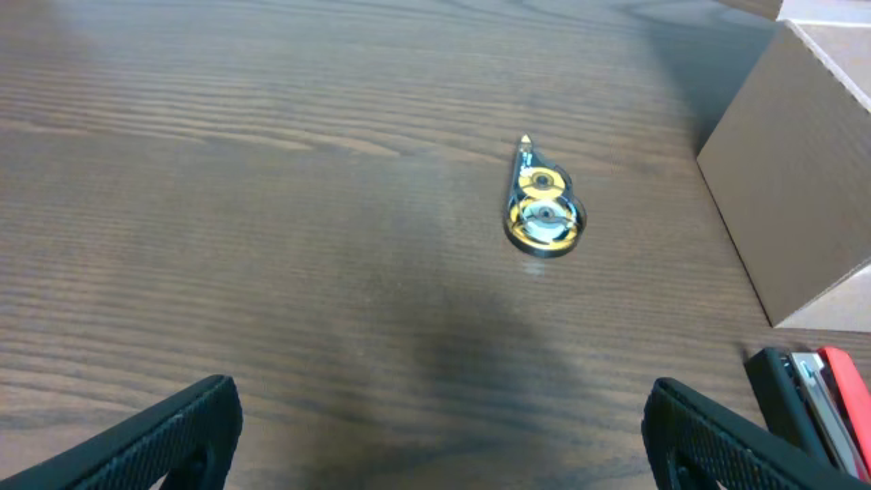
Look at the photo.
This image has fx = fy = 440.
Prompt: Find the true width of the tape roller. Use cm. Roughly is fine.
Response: 4 centimeters

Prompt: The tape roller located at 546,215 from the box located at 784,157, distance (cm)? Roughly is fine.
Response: 12 centimeters

